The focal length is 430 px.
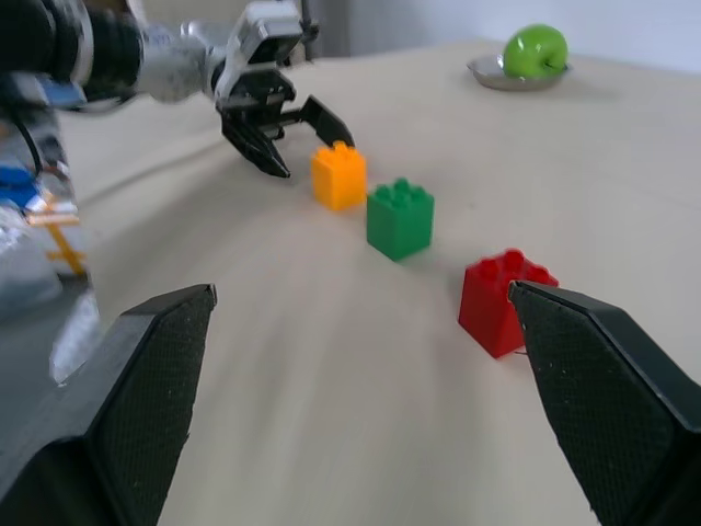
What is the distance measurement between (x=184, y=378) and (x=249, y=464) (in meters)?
0.111

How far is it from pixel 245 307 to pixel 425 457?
13.2 centimetres

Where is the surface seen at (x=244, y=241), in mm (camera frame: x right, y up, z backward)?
(-71, 14, -312)

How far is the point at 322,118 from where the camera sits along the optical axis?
40.2 centimetres

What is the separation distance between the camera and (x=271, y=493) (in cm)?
16.4

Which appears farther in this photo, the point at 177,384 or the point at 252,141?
the point at 252,141

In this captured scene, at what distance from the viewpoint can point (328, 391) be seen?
202mm

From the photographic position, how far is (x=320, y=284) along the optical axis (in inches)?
10.53

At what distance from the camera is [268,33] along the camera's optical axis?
1.019 ft

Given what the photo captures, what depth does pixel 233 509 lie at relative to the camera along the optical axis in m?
0.161

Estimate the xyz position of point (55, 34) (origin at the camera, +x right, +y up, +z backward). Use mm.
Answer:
(-195, 154, -291)

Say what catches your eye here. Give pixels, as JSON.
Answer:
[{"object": "red cube", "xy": [503, 301]}]

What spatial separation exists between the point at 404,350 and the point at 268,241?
0.137m

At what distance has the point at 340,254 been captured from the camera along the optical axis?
0.954ft

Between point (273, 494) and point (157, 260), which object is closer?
point (273, 494)

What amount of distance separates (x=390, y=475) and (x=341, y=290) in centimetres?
11.5

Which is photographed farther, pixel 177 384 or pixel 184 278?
pixel 184 278

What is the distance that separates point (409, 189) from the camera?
27.6 cm
